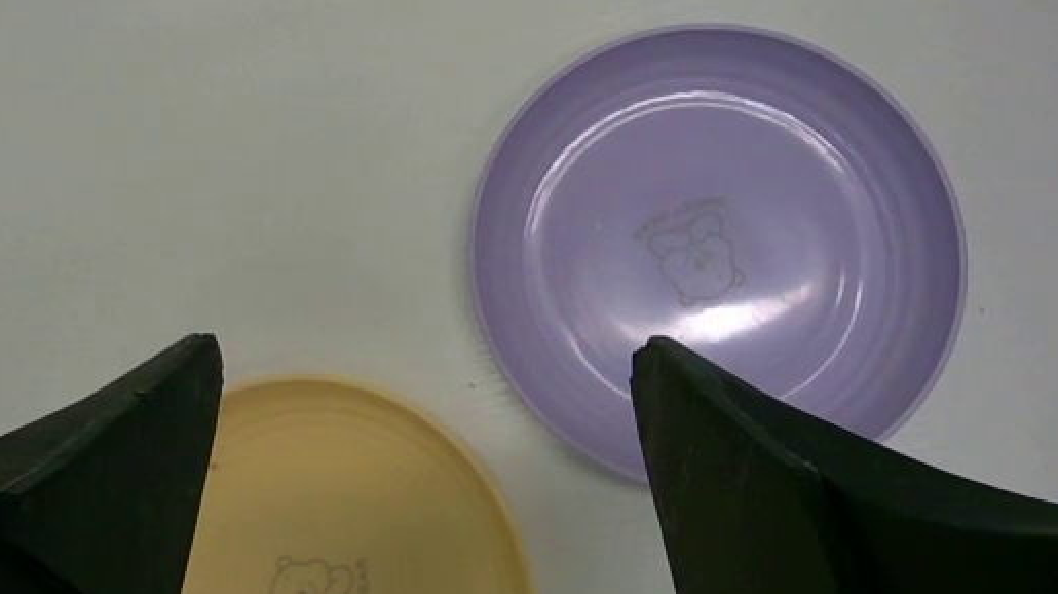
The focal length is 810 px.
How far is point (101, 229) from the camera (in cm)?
40.8
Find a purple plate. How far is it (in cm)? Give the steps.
Location: (718, 190)
Endpoints: (472, 285), (954, 202)
Size in the image = √((954 - 472)² + (285 - 202)²) = 489 px
Real size ≈ 19.8 cm
Depth = focal length × real size / size in the image = 810 × 19.8 / 489 = 32.8 cm
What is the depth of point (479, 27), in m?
0.40
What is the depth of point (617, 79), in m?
0.36
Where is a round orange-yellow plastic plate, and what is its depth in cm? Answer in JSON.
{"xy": [356, 580], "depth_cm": 34.8}
